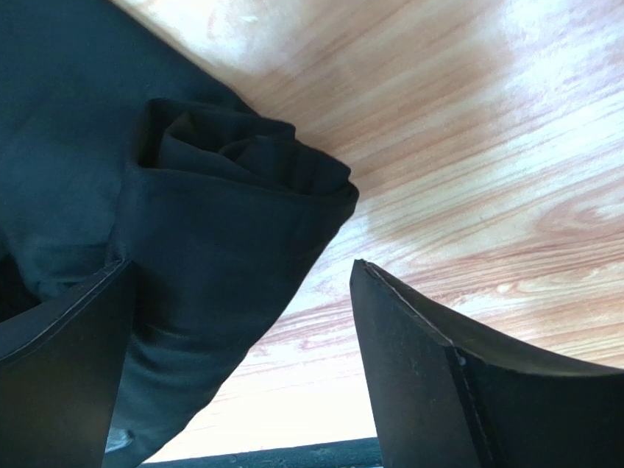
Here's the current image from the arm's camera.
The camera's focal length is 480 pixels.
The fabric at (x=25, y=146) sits 10.5 cm from the gripper's fingertips.
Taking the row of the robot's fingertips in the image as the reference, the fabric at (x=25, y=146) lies above it.
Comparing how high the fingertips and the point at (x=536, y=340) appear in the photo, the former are higher.
